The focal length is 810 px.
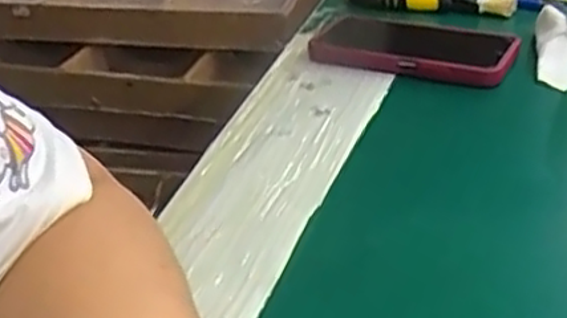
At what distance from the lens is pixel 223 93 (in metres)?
0.916

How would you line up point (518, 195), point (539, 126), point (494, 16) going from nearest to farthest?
point (518, 195), point (539, 126), point (494, 16)

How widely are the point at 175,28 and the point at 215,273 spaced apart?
571 mm

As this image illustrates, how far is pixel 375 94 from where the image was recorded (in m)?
0.622

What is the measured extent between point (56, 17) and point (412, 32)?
18.82 inches

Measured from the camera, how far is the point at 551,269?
0.450 meters

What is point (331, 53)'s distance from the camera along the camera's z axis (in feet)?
2.234

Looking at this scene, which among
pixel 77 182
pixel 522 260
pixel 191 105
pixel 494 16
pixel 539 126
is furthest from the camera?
pixel 191 105

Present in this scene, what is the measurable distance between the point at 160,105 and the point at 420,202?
485 mm

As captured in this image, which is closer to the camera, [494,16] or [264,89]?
[264,89]

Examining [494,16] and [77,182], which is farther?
[494,16]

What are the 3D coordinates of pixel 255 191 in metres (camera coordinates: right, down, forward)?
(-0.017, 0.021, 0.519)

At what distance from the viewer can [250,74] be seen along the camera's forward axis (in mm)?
959

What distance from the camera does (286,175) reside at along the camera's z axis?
0.538m

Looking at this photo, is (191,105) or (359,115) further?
(191,105)

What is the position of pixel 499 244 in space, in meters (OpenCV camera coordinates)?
(0.133, 0.052, 0.482)

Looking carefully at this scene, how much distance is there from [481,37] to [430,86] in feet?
0.263

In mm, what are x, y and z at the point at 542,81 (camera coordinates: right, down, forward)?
(202, -61, 617)

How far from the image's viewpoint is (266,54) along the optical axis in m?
0.944

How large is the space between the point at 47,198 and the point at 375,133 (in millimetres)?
304

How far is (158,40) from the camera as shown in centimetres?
97.6

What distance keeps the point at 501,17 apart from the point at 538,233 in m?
0.312

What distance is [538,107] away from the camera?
0.604m
